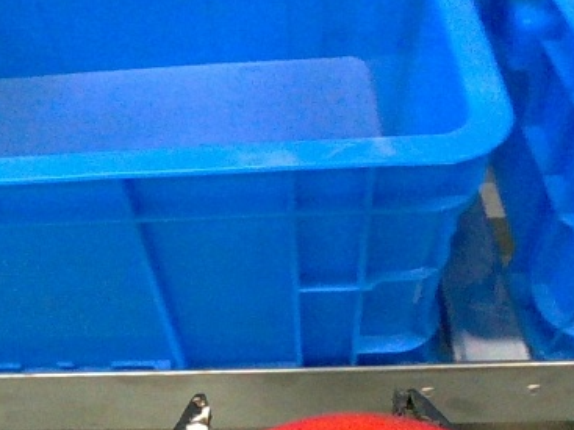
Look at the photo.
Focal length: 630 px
### For this image, is point (546,265) less than 20 inches away from the camera?
yes

### Need depth of point (549,105) from the camera. In inches, please. Leave out the unit.
12.2

### Which of point (271,19) and point (118,322) is the camera farther from?
point (271,19)

### What's the z-distance of point (291,168) from the camera? In inches, please. Leave out the unit.
8.5

### distance point (294,171) and point (271,19)
In inches, please. Leave out the unit.
12.8

